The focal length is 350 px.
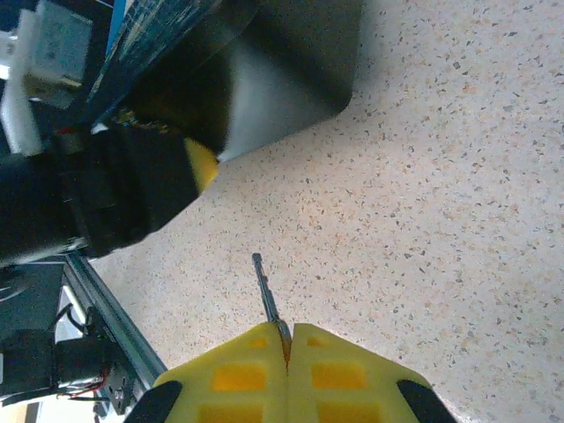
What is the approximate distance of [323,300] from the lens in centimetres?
25.0

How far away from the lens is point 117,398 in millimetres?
476

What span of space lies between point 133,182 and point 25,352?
1.313 ft

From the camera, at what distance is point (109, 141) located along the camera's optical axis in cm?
17.7

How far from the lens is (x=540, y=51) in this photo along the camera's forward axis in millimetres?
168

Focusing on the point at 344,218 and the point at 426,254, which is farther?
the point at 344,218

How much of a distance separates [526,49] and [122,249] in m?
0.532

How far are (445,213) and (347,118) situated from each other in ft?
0.320

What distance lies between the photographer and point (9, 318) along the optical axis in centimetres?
70.8

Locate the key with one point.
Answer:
[267,298]

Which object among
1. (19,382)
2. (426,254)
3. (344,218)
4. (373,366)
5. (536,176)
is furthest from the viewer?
(19,382)

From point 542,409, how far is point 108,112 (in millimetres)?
271

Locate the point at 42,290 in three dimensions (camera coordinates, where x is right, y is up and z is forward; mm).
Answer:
(-520, -163, 738)

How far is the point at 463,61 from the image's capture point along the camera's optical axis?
193 millimetres

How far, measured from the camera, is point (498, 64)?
0.181m

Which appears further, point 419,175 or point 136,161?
point 419,175

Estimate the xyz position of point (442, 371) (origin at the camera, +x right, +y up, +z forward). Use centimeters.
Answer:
(8.8, -8.6, 18.9)

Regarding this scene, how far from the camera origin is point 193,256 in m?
0.379
